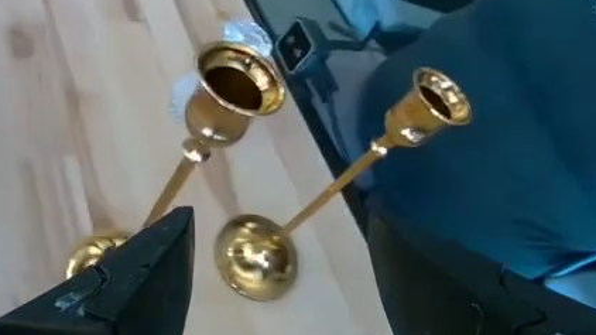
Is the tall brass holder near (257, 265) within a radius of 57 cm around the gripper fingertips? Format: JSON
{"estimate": true}
